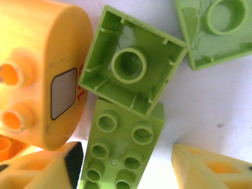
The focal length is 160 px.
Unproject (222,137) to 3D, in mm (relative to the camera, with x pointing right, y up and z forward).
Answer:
(52, -23, 82)

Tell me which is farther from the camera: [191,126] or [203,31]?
[191,126]

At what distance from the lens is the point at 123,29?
65 millimetres

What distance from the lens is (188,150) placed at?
0.078 metres

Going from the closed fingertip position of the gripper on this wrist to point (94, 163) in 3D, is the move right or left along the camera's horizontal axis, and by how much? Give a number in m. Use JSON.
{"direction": "left", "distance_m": 0.019}

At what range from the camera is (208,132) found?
8.3cm

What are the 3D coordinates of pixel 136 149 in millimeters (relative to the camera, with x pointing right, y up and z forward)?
(5, -27, 77)

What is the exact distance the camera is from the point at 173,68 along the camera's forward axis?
0.176 ft

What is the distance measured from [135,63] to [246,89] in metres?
0.054

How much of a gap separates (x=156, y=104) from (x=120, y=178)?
0.044 meters

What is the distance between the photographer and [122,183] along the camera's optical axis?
88 mm

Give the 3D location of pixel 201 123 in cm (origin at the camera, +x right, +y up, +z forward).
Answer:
(4.0, -1.5, 8.2)

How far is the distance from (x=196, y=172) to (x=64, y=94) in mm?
64

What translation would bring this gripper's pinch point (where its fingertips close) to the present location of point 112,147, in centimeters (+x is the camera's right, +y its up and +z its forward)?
(-0.8, 0.6, -1.4)

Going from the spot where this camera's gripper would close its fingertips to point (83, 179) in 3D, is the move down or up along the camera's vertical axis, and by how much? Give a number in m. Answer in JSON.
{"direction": "down", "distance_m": 0.017}

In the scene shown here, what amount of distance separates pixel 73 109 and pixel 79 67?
22 mm

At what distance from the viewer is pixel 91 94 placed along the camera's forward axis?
0.294 ft

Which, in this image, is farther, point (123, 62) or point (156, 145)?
point (156, 145)

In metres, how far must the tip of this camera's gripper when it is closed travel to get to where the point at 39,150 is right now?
0.063

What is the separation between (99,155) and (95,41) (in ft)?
0.185

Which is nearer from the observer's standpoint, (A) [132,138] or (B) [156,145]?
(A) [132,138]

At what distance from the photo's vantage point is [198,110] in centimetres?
8.0

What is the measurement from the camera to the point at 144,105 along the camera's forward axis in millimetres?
68

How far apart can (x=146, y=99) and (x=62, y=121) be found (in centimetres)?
3.9

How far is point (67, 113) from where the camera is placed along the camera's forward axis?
0.071 metres
